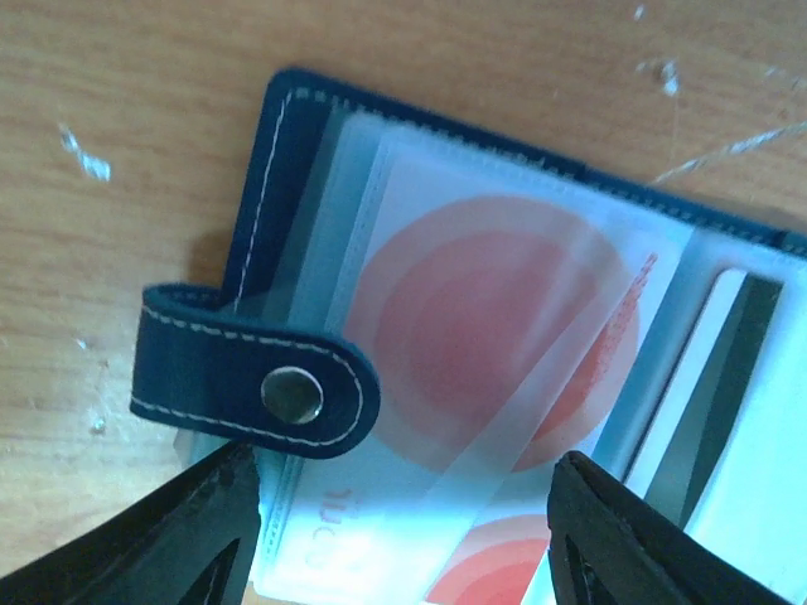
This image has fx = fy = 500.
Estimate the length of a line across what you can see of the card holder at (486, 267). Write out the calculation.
Actual span: about 11.7 cm
Edges: (158, 289), (715, 476)
Apparent span = sqrt((715 - 158)^2 + (476 - 289)^2) = 588 px
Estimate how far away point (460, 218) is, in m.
0.081
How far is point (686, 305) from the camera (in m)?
0.096
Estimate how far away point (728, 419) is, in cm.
10.0
